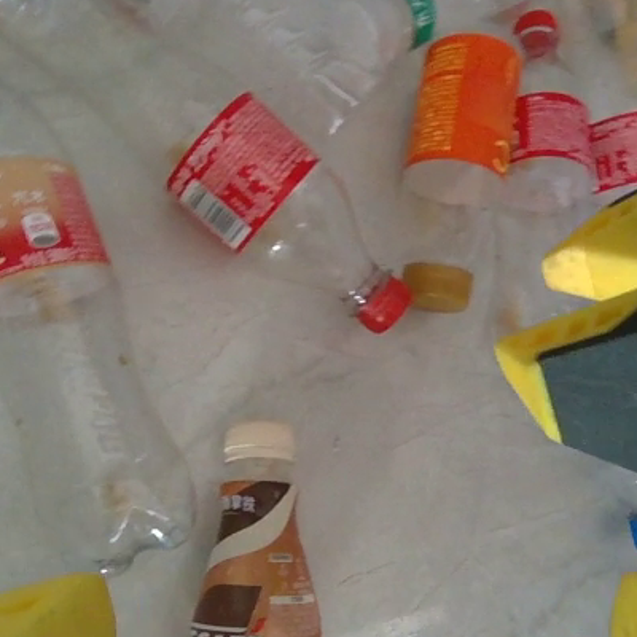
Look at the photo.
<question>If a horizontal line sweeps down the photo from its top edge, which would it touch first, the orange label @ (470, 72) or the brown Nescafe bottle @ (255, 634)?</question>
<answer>the orange label</answer>
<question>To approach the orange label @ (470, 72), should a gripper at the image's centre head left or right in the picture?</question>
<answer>right</answer>
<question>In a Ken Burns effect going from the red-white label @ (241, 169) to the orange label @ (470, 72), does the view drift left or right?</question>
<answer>right</answer>
